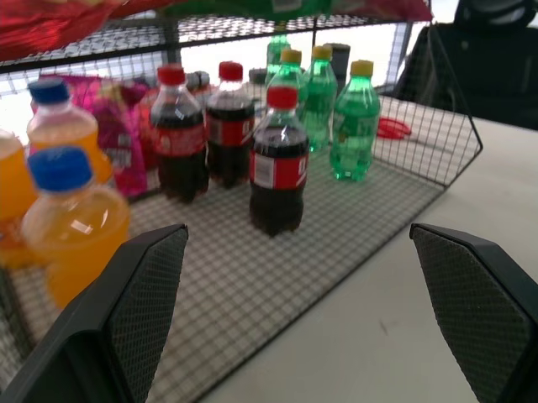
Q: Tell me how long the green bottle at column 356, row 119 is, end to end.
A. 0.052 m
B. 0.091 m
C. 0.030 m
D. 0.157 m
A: D
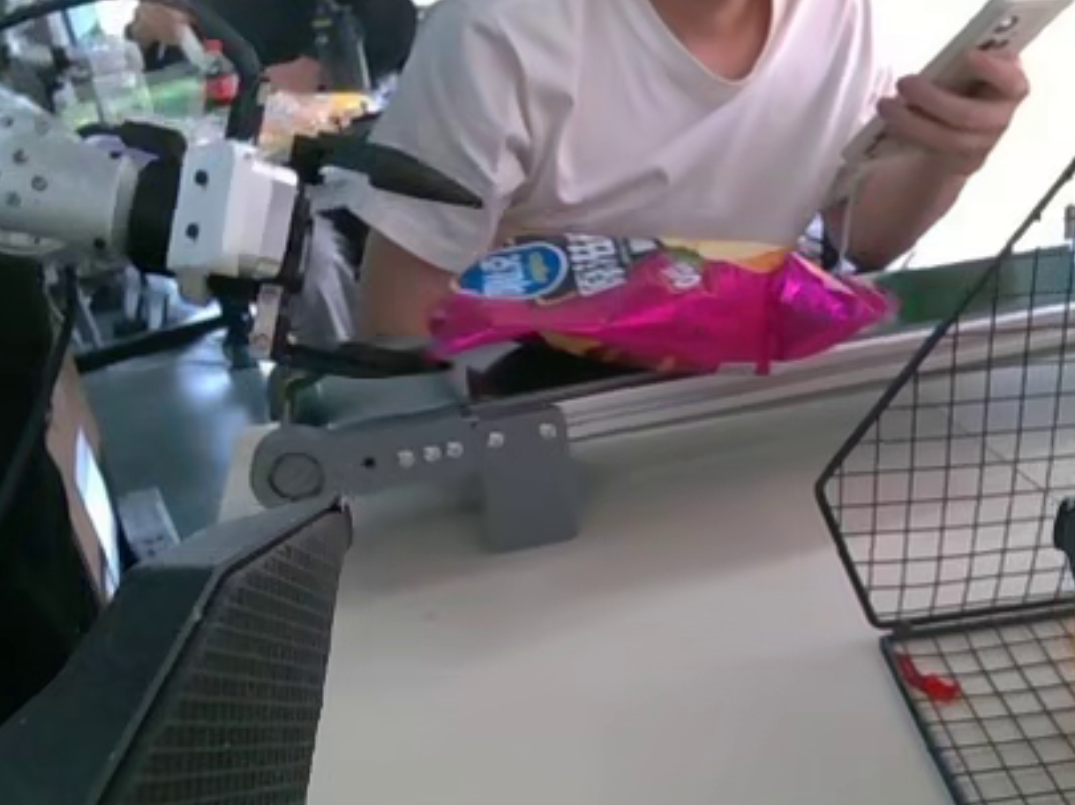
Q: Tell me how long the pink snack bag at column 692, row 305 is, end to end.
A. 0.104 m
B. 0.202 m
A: B
